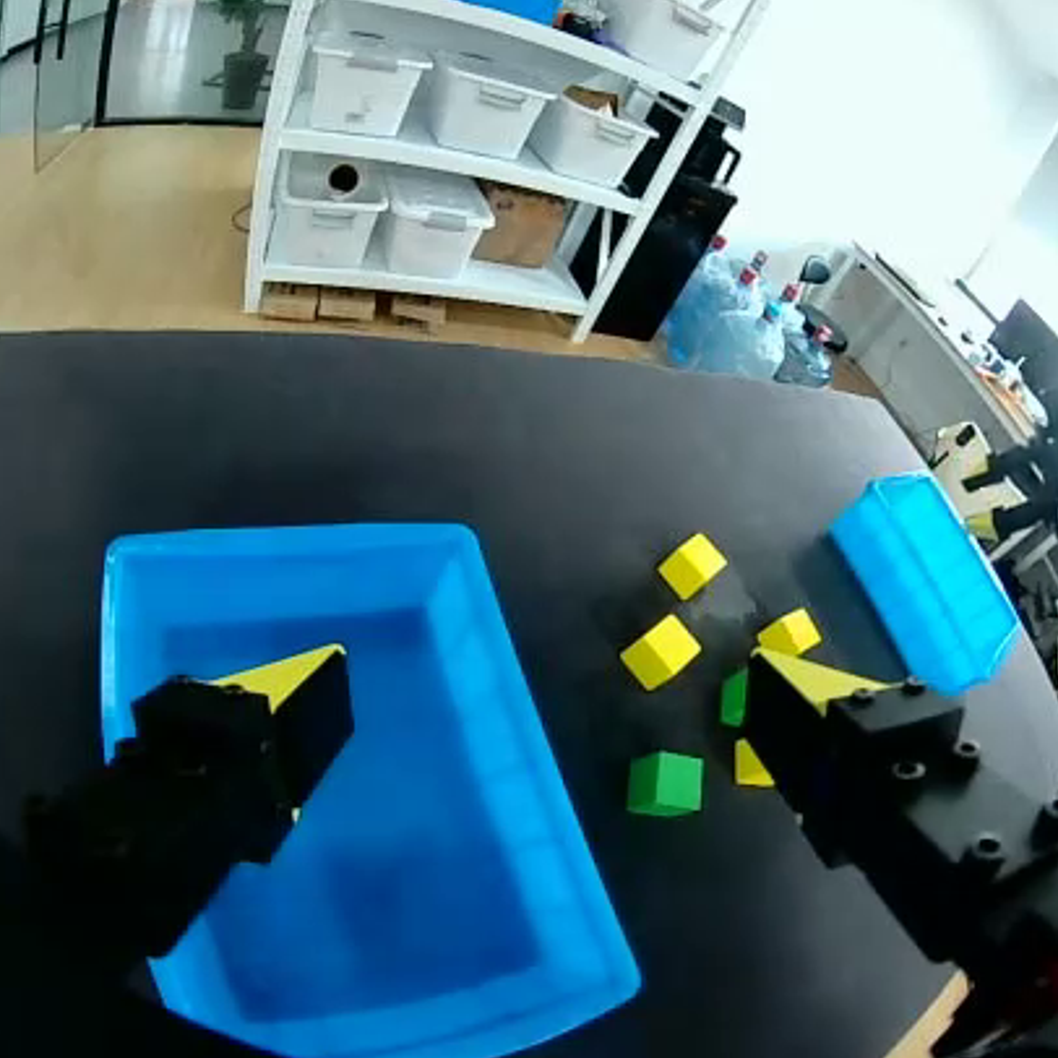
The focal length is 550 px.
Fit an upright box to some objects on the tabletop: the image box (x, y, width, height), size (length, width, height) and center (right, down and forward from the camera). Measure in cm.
1. green cube: [628, 751, 76, 67]; [3.5, 3.2, 2.8]; [7.1, 14.5, 27.4] cm
2. yellow cube: [620, 615, 81, 76]; [3.2, 3.2, 2.7]; [7.7, 7.8, 32.5] cm
3. yellow cube: [659, 534, 68, 65]; [3.0, 3.0, 2.8]; [11.2, 2.9, 37.5] cm

